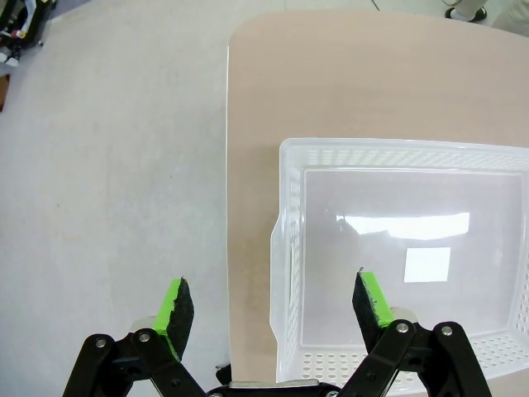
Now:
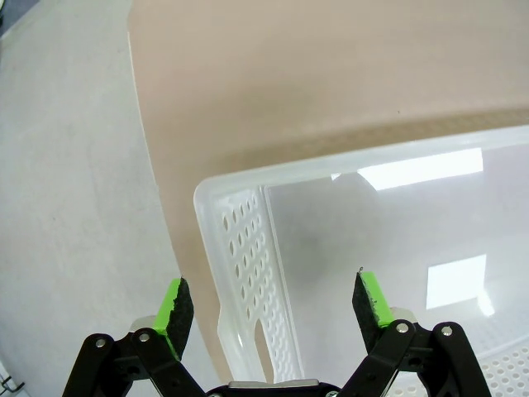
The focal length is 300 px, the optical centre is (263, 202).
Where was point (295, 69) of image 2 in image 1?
[338, 103]
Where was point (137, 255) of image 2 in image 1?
[131, 260]
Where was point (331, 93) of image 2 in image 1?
[358, 122]
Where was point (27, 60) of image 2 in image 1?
[72, 50]
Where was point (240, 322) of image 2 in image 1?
[284, 240]
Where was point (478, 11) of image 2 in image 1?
[462, 86]
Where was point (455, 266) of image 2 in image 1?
[426, 254]
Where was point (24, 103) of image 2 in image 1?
[58, 89]
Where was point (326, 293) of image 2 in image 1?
[332, 257]
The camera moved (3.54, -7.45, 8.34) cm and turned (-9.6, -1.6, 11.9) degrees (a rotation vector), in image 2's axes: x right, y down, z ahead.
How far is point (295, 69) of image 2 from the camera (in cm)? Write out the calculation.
In image 1: (338, 103)
Lens distortion: too large to triangulate
Depth ≈ 17.7 cm
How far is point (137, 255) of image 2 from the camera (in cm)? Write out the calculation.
In image 1: (131, 260)
Lens distortion: too large to triangulate
Depth ≈ 125.8 cm
